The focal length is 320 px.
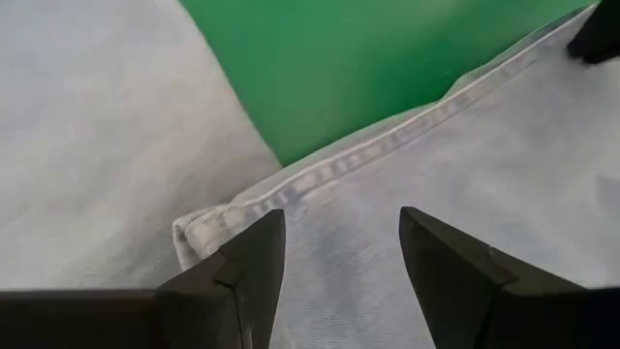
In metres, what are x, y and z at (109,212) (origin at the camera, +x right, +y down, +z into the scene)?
(-0.103, 0.019, 0.160)

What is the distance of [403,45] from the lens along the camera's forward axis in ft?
0.689

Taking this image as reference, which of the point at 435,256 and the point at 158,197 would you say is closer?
the point at 435,256

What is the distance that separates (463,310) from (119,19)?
0.206 meters

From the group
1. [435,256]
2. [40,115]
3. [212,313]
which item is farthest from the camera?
[40,115]

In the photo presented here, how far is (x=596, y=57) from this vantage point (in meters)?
0.198

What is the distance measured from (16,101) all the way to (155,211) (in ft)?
0.281

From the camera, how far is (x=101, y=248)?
6.20 inches

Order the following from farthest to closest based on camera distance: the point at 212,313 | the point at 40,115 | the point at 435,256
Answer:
the point at 40,115
the point at 435,256
the point at 212,313

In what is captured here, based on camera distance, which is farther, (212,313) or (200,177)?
(200,177)

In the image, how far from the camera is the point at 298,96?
0.191 metres

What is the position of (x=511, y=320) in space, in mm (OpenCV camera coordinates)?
(35, 25, 54)

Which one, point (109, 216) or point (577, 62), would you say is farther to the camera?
point (577, 62)

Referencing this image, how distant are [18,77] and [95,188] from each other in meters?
0.066

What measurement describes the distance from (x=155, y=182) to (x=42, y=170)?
0.172ft

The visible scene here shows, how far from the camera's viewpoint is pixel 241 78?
0.603ft

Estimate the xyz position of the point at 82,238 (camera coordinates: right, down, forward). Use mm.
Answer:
(-114, 32, 156)

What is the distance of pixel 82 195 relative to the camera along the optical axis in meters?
0.158

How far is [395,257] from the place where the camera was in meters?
0.178

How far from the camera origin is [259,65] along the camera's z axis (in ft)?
0.614

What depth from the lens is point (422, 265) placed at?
87mm

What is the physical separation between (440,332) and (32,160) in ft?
0.629

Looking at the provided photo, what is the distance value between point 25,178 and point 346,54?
0.187 meters
